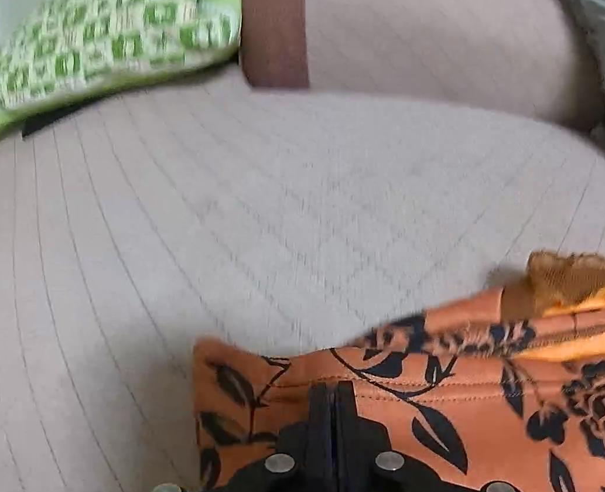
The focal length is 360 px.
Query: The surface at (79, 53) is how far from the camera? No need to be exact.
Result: 0.37 metres
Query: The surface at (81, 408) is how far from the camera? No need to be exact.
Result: 0.17 metres
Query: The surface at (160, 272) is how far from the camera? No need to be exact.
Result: 0.24 metres
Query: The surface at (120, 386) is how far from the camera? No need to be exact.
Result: 0.18 metres
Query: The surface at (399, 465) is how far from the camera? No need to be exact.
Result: 0.07 metres
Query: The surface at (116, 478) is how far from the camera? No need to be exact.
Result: 0.15 metres
